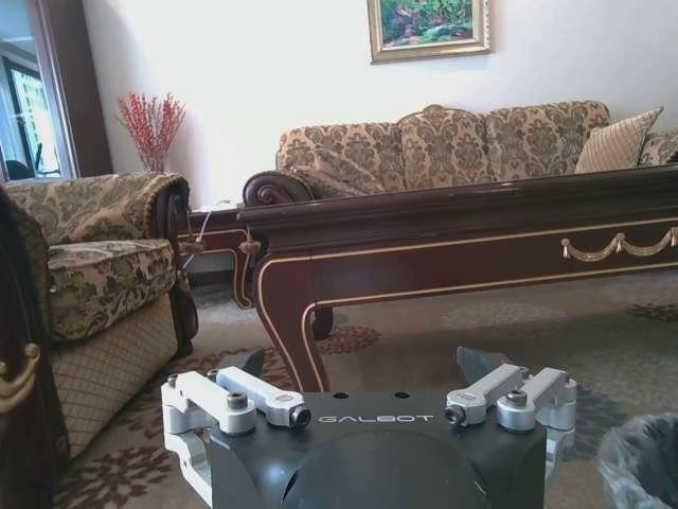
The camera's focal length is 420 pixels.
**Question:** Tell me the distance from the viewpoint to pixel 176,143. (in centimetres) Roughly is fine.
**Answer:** 276 cm

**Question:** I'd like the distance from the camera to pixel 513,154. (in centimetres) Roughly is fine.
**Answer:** 249 cm

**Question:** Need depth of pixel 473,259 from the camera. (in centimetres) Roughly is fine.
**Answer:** 82 cm

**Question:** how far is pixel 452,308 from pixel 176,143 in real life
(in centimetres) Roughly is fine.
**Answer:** 210 cm

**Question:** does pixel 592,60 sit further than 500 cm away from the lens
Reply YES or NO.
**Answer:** NO

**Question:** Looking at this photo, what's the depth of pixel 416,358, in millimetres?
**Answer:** 1281 mm

